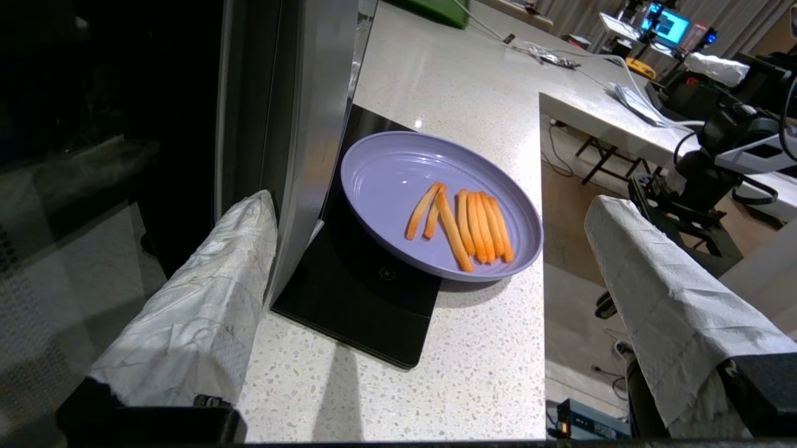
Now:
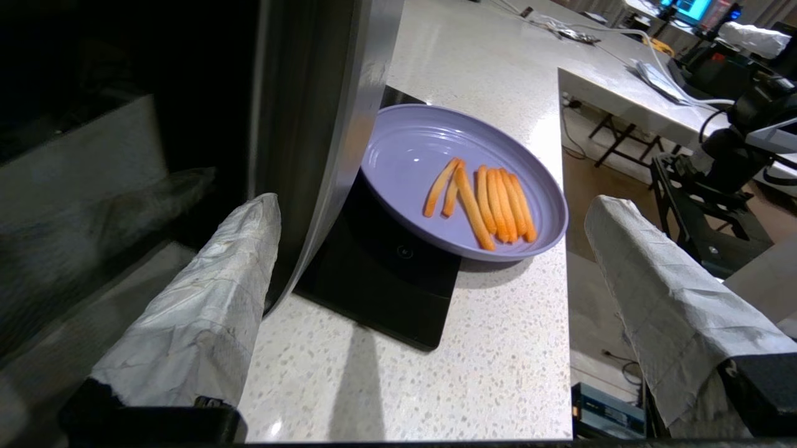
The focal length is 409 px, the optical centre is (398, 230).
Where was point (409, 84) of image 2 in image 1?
[395, 110]
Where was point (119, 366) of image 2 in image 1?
on the gripper
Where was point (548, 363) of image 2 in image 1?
[524, 378]
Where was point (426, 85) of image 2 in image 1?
[411, 111]
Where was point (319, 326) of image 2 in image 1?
[304, 346]
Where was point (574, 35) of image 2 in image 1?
[555, 60]
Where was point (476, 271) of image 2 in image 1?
[455, 291]
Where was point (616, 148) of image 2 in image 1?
[602, 165]
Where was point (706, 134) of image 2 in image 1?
[680, 155]
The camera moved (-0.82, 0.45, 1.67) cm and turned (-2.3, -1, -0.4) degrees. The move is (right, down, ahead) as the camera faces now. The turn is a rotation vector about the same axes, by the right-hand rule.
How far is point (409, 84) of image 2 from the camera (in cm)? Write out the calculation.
Match in image 1: (395, 110)
Lens distortion: small
Without the rotation = (395, 110) rotated by (2.3, 1, 0.4) degrees = (403, 92)
Shift in y = 92 - 84 = 8 px, too small to triangulate
Depth by eye: about 50.1 cm
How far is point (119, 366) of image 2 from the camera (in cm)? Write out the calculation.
Match in image 1: it moves with the camera, so can't triangulate
Depth by eye: about 6.6 cm
